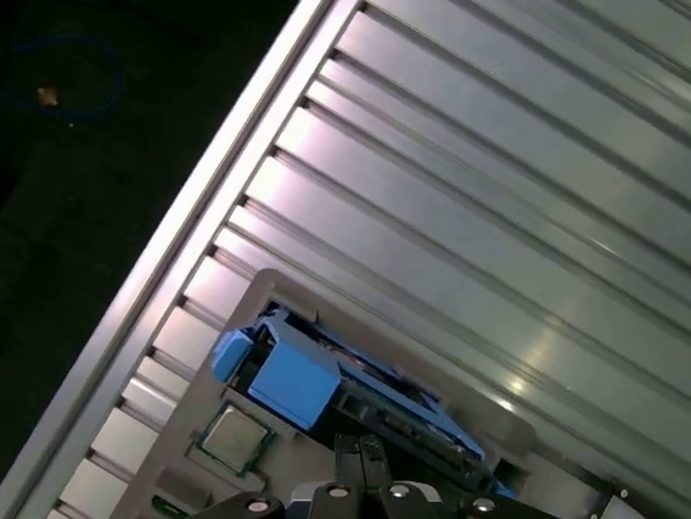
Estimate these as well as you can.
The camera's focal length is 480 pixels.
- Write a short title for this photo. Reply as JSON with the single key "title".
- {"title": "Parts Tray on a Metal Work Surface"}
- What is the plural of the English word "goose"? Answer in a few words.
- Geese
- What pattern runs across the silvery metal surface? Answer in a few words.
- Long parallel grooves
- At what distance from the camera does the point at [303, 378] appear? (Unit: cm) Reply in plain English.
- From where the picture was taken, the point at [303, 378] is about 16.8cm away.
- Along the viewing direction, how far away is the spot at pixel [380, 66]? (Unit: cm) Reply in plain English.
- The spot at pixel [380, 66] is at a depth of 32.9cm.
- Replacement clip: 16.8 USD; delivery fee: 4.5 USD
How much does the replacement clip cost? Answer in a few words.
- 16.8 USD
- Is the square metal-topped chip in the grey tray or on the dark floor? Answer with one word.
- Tray
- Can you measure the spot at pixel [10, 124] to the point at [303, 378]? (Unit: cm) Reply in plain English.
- Between the spot at pixel [10, 124] and the point at [303, 378], the distance is 123.9cm.
